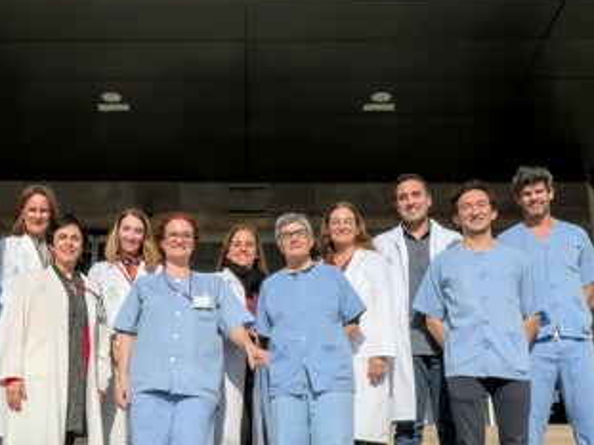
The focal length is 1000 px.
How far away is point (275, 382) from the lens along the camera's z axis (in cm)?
510

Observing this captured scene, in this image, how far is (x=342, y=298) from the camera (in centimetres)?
529

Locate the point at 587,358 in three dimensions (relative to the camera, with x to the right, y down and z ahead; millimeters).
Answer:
(1572, 733, 5562)

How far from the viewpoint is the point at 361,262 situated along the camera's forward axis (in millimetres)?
5872

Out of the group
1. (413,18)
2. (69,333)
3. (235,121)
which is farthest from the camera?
(235,121)

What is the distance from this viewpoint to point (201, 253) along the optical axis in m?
14.3

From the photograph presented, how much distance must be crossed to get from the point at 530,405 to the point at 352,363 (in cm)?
89

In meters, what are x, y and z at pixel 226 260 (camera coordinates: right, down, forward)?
(-0.45, 0.24, 6.38)

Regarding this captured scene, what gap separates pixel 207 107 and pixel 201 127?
0.62 m

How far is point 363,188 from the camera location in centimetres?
1448

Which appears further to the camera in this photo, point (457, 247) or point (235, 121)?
point (235, 121)

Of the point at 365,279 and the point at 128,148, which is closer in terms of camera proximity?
the point at 365,279

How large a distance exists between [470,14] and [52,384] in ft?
19.9

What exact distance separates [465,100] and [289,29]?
110 inches

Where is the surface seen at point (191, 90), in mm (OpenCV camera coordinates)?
(-1196, -1500, 11323)

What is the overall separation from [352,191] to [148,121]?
359 cm

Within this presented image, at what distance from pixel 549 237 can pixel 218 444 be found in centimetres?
220

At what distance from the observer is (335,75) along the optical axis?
10929 millimetres

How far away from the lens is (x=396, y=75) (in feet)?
35.9

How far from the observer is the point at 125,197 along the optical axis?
14205mm

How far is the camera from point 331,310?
5202 millimetres

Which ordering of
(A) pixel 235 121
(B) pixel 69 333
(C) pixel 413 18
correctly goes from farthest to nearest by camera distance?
(A) pixel 235 121, (C) pixel 413 18, (B) pixel 69 333

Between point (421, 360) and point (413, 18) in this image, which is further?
point (413, 18)
